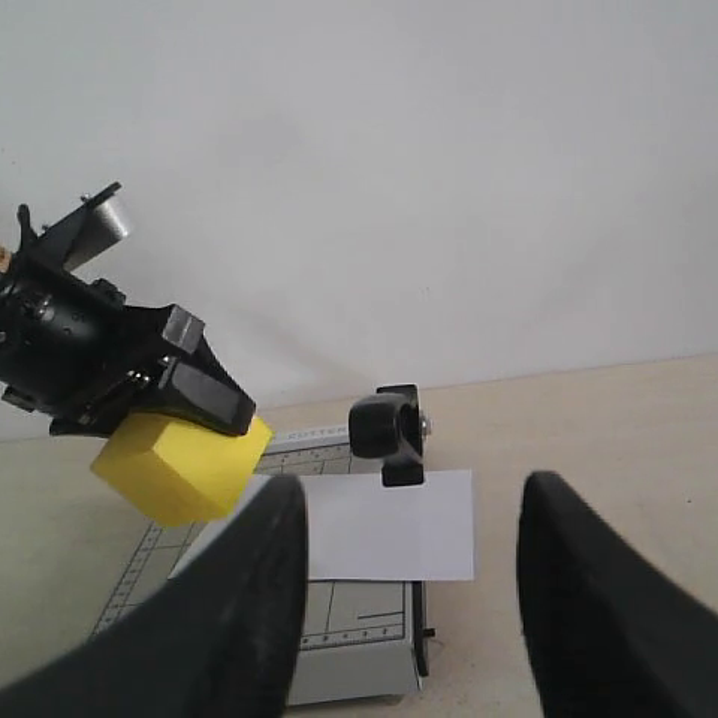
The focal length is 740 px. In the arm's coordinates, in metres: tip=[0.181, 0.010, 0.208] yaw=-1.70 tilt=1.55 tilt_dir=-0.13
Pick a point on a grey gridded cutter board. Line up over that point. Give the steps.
Grey gridded cutter board: pixel (356, 654)
Going straight down, the gripper lands: below the picture
Error right in the picture ≈ -0.055 m
Error up in the picture ≈ 0.184 m
Picture right, in the arm's axes = (cos(yaw), sin(yaw)) = (cos(-1.70), sin(-1.70)) = (-0.129, -0.992)
Picture up, in the arm's axes = (-sin(yaw), cos(yaw)) = (0.992, -0.129)
Move = error right × picture right + error up × picture up = -0.055 × (-0.129, -0.992) + 0.184 × (0.992, -0.129) = (0.190, 0.031) m
Goal = tip + move = (0.181, 0.010) + (0.190, 0.031) = (0.371, 0.041) m
Length of the move = √(0.190² + 0.031²) = 0.193 m
Already lined up (within 0.02 m)? 0.193 ≥ 0.02, so no
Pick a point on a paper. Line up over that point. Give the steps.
Paper: pixel (374, 531)
Going straight down, the gripper lands: below the picture
Error right in the picture ≈ -0.050 m
Error up in the picture ≈ 0.279 m
Picture right, in the arm's axes = (cos(yaw), sin(yaw)) = (cos(-1.70), sin(-1.70)) = (-0.129, -0.992)
Picture up, in the arm's axes = (-sin(yaw), cos(yaw)) = (0.992, -0.129)
Move = error right × picture right + error up × picture up = -0.050 × (-0.129, -0.992) + 0.279 × (0.992, -0.129) = (0.283, 0.014) m
Goal = tip + move = (0.181, 0.010) + (0.283, 0.014) = (0.464, 0.024) m
Length of the move = √(0.283² + 0.014²) = 0.283 m
Already lined up (within 0.02 m)? 0.283 ≥ 0.02, so no
